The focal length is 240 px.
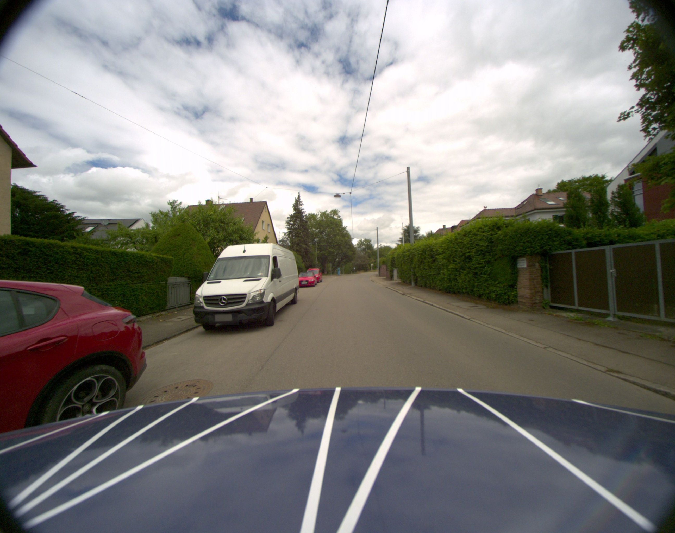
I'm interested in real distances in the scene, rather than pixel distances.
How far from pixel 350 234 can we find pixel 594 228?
50493 millimetres

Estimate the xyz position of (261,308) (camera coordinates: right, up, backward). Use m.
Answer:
(-1.97, -1.00, -6.04)

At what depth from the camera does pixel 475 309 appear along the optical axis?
8980 millimetres

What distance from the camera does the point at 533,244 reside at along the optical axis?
690 cm

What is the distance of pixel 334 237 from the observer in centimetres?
5162

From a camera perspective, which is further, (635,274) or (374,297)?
(374,297)

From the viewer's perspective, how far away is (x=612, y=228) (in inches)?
351

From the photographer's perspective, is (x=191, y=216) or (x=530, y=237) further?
(x=191, y=216)

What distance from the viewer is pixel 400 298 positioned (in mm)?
13370

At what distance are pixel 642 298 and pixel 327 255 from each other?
49.0m

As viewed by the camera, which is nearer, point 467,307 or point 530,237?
point 530,237

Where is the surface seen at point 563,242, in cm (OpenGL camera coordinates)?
(650, 77, -687)

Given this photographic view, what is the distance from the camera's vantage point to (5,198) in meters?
8.68

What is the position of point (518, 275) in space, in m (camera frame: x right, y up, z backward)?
(5.71, -0.19, -7.53)

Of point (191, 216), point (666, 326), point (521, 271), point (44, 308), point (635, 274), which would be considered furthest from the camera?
point (191, 216)

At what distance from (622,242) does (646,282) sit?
139 inches

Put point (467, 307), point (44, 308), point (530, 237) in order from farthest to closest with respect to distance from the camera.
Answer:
point (467, 307), point (530, 237), point (44, 308)

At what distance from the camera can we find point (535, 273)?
7.07 m

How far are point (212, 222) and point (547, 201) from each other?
3904 centimetres

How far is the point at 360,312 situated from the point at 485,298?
4939 millimetres

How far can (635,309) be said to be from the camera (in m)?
5.02

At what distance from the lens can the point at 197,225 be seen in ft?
44.2

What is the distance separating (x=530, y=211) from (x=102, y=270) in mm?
39458
